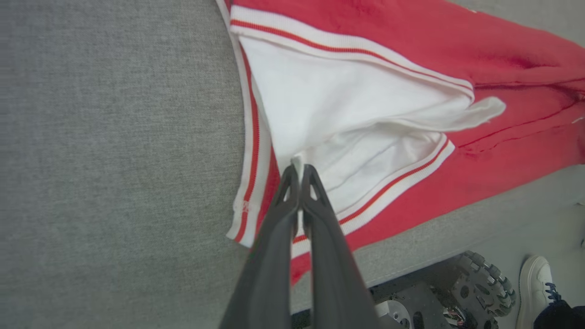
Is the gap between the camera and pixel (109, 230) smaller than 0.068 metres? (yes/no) no
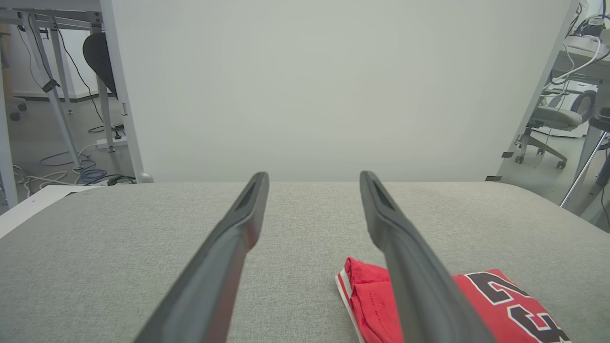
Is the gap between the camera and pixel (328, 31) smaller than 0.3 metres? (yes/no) no
